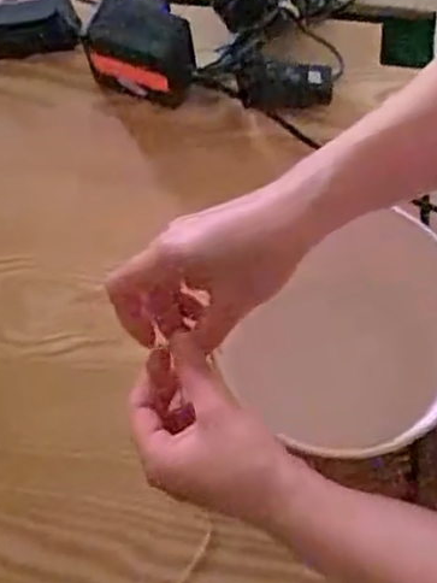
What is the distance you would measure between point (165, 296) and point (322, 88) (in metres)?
0.298

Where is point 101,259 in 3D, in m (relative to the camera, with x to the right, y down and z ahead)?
(-0.092, -0.025, 0.662)

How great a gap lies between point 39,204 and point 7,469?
0.692 ft

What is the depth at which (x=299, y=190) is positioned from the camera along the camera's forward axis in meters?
0.451

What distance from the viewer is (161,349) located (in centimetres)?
48.1

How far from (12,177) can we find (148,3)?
177 mm

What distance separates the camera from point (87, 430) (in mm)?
617

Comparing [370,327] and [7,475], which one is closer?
[7,475]

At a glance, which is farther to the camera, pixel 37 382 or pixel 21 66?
pixel 21 66

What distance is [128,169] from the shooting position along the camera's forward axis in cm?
69.1

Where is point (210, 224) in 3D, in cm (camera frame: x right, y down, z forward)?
(-0.4, -3.6, 45.2)

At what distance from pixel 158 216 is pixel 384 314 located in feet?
0.712

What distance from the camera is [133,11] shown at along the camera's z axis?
2.122 ft

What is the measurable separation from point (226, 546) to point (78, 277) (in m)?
0.233

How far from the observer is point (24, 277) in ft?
2.152

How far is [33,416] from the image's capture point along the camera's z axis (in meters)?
0.623

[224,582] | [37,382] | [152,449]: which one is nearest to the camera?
[152,449]

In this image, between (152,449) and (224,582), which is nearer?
(152,449)

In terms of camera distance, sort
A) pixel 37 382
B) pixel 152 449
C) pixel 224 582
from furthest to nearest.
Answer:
pixel 37 382 > pixel 224 582 > pixel 152 449

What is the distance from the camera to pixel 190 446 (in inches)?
17.28

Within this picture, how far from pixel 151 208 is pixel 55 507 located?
24.4 centimetres

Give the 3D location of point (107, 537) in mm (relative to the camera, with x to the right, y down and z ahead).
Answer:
(-78, 173, 587)

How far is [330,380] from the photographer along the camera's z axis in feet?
2.357
